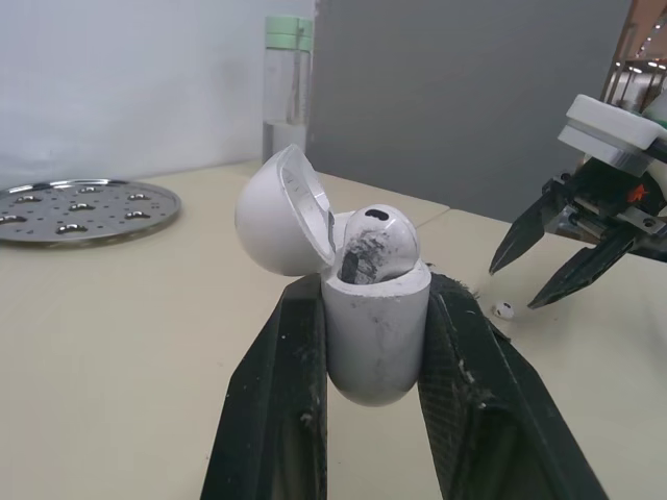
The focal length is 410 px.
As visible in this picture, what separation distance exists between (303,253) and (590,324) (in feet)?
1.107

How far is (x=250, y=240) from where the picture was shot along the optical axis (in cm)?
7.7

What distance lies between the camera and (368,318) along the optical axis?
0.072 meters

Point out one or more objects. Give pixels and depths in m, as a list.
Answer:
- loose earbud [503,309]: 0.332 m
- white earbud case [375,330]: 0.073 m

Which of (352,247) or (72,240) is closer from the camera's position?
(352,247)

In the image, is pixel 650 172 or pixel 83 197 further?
pixel 83 197

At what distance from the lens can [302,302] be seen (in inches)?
2.95

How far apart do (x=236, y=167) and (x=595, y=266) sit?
62.3 cm

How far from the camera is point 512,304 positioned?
0.345 metres

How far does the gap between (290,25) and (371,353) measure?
0.610 metres

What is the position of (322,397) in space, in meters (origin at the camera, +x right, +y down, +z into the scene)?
(-0.002, 0.022, 0.061)

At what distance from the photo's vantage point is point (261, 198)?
2.92 inches

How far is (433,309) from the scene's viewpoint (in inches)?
2.95

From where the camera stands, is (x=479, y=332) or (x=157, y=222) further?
(x=157, y=222)

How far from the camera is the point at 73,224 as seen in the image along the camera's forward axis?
40.8 centimetres

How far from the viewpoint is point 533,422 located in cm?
5.8

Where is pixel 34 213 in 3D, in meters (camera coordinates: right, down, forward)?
(-0.317, -0.040, 0.427)

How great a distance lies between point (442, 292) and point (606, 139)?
0.198m
